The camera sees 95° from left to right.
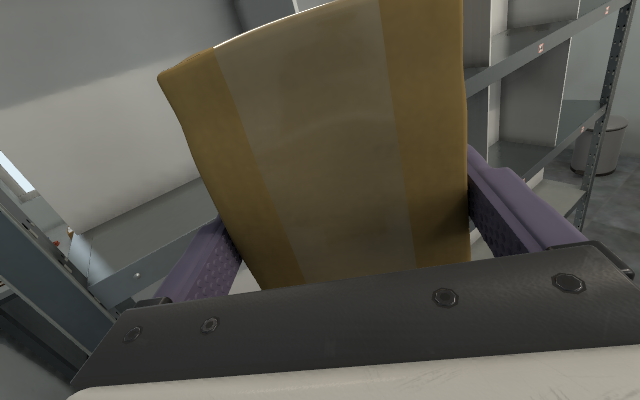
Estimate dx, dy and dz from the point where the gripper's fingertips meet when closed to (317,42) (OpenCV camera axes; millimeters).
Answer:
(-13, -38, -68)

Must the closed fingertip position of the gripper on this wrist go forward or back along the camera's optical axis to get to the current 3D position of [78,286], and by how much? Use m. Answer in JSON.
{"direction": "forward", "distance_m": 0.171}

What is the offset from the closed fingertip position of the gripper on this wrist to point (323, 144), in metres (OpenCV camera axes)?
(-0.011, -0.012, -0.050)

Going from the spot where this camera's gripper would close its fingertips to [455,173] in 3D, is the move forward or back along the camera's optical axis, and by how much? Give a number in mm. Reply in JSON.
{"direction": "back", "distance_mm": 48}

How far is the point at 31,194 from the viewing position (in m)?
1.740

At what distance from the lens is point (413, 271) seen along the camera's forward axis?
0.063 metres

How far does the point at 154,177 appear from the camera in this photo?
508 mm

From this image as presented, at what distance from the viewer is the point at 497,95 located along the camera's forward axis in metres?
1.042

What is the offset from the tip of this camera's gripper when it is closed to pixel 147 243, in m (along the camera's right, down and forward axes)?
(-0.239, 0.065, 0.233)

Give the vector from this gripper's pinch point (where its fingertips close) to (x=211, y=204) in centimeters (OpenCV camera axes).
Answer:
(-17.3, 1.4, 28.1)

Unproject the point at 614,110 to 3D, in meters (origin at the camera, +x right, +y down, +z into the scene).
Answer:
(2.107, -0.640, 2.092)

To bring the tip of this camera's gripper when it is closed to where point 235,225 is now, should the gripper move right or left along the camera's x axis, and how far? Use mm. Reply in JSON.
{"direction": "left", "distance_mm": 47}

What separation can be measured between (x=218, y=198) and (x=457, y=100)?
91 mm

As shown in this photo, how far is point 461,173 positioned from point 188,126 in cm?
9.7

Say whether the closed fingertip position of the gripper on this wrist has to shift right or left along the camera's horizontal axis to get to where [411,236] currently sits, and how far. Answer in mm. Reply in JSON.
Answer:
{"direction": "right", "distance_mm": 25}

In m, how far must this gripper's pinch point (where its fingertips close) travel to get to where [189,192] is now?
0.417

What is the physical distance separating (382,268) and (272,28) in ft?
0.329

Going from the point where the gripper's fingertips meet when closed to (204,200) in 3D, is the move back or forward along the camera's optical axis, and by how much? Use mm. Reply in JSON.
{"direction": "forward", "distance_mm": 300}

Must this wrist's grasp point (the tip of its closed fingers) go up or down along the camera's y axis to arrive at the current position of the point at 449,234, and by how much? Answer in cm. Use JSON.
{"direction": "down", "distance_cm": 2.1}

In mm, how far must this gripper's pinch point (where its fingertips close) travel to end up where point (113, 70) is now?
466
